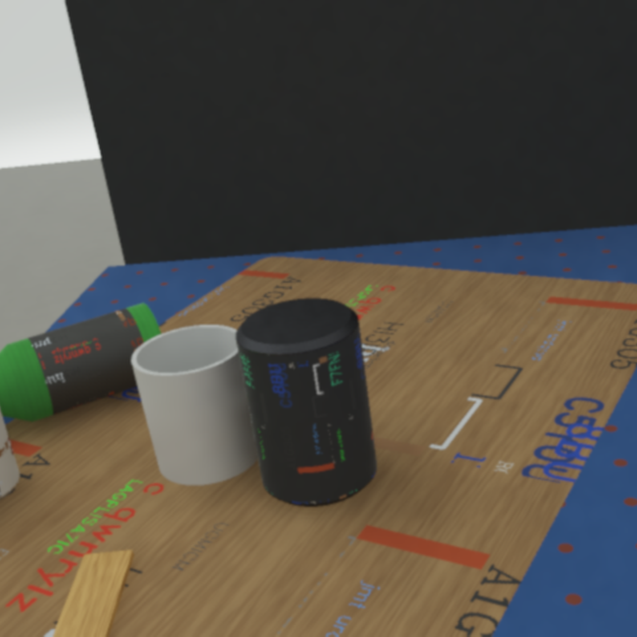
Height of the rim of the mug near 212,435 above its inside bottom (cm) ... 7.4 centimetres
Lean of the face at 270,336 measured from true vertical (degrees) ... 90°
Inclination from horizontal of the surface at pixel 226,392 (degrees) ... 89°
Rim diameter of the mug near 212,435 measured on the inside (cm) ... 6.8 centimetres
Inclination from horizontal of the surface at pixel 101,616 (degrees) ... 0°
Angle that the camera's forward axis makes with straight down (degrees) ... 67°
